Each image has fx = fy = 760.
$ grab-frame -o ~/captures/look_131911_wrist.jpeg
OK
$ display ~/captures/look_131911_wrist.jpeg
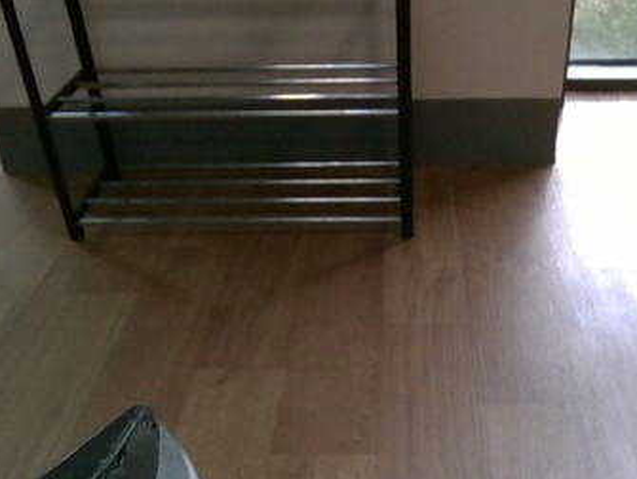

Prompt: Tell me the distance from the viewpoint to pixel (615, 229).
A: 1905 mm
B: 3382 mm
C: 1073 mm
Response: C

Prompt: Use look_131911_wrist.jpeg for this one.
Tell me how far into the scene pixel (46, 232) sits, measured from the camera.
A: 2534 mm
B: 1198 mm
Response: B

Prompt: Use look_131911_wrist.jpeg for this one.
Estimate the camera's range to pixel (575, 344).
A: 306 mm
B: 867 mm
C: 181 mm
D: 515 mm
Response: B

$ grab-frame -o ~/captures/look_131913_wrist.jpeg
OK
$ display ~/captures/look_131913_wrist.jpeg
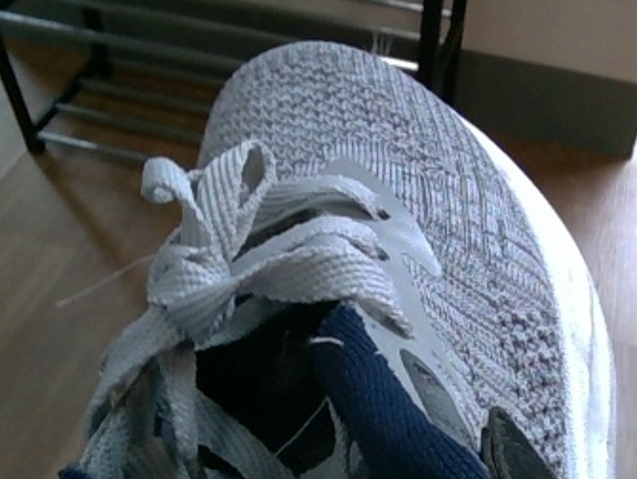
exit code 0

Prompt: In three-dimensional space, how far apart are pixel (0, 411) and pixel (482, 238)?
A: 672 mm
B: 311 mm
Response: A

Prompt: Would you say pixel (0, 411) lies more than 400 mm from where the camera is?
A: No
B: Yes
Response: B

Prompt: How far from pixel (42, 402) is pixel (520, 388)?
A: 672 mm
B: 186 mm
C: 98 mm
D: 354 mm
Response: A

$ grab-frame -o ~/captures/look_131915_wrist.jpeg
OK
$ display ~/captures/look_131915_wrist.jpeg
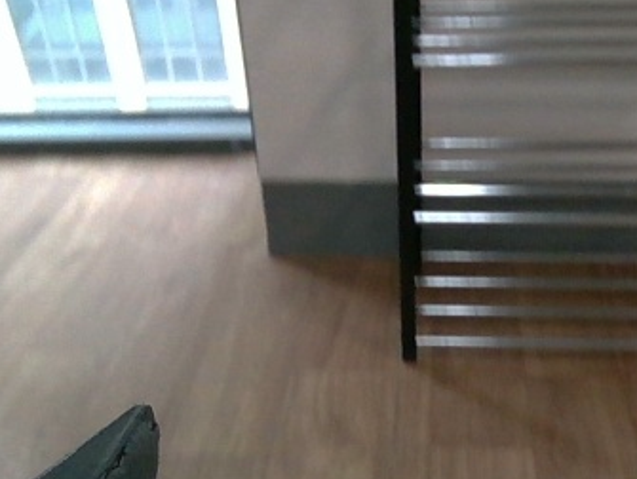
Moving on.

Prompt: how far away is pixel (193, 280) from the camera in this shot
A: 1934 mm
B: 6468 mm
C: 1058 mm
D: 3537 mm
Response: C

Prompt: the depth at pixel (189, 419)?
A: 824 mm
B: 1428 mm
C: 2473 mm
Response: A

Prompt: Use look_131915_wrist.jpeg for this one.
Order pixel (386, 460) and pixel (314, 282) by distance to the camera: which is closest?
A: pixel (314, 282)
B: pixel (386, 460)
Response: B

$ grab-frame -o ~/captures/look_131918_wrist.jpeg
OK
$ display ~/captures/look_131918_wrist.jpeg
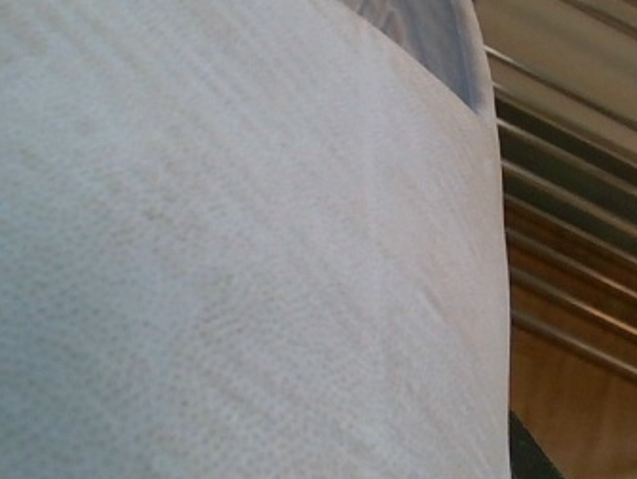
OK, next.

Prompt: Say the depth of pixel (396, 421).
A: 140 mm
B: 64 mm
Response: B

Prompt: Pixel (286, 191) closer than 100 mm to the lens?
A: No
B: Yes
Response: B

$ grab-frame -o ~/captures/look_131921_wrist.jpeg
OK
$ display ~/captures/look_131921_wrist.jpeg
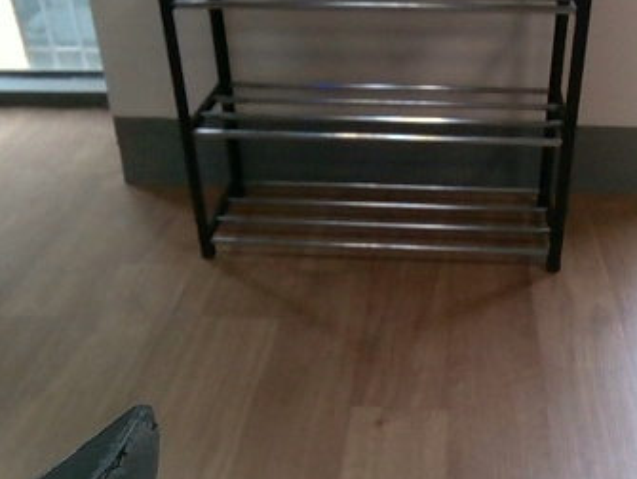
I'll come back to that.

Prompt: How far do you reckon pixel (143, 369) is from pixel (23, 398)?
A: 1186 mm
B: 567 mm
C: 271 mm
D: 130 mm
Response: D

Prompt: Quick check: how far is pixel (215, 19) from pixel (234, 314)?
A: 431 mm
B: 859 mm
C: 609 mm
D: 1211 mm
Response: A

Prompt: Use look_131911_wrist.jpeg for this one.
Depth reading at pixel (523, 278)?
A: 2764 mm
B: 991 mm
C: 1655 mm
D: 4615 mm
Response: B

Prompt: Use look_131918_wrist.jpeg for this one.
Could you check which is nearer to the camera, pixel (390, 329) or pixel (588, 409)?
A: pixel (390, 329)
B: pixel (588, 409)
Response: A

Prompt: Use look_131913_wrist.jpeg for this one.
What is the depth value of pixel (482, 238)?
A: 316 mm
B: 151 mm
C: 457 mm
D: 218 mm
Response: B

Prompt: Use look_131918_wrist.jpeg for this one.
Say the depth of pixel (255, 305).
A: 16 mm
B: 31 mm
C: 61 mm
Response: C

